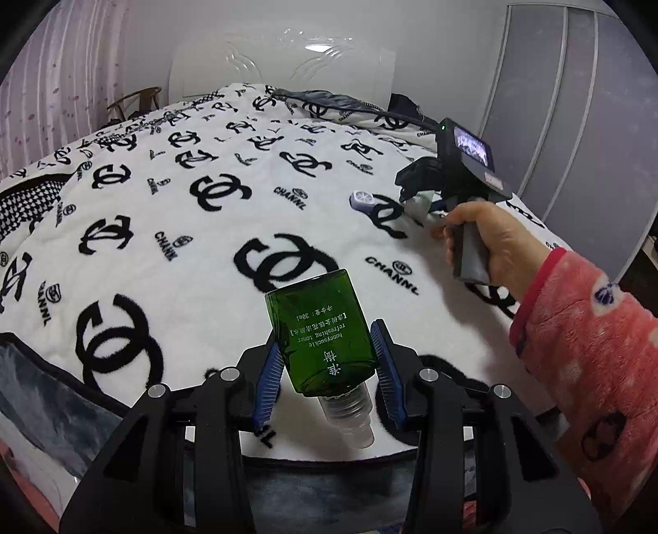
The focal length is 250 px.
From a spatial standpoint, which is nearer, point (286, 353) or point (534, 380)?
point (286, 353)

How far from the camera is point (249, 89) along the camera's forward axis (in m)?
0.831

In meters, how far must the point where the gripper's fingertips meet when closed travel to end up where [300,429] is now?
0.075

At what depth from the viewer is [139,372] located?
0.138 m

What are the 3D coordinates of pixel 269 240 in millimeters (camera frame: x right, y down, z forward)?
(-70, -30, 278)

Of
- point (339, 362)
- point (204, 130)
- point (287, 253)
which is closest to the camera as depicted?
point (339, 362)

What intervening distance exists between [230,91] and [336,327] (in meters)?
1.113

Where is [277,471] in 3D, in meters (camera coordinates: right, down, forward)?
(-0.034, 0.128, 0.117)

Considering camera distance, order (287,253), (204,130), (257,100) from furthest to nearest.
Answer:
(257,100), (204,130), (287,253)

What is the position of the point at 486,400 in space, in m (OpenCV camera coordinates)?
(0.050, 0.043, 0.062)

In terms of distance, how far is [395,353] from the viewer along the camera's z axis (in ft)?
0.298

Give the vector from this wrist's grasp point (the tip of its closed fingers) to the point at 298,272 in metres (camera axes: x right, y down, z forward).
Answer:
(-0.032, -0.030, 0.117)

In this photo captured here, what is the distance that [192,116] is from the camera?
65.1 cm

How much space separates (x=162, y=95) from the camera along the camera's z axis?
1.406 metres

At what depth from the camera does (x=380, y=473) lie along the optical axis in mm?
126

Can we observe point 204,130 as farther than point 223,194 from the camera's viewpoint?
Yes

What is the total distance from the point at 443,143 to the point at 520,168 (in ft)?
6.982

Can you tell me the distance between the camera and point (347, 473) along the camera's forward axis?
12.4cm

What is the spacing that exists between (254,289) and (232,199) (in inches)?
7.13

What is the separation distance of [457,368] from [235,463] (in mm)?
201

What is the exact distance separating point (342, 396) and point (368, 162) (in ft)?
1.640

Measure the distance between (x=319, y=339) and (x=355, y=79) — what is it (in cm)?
206.6

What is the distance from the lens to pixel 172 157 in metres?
0.445

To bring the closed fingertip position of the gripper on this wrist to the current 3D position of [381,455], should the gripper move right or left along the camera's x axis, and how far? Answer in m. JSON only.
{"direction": "right", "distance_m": 0.034}

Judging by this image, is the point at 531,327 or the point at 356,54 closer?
the point at 531,327

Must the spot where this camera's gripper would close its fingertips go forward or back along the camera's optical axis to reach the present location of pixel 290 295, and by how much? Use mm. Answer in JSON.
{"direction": "back", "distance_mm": 28}

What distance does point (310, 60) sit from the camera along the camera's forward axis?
1.424 meters
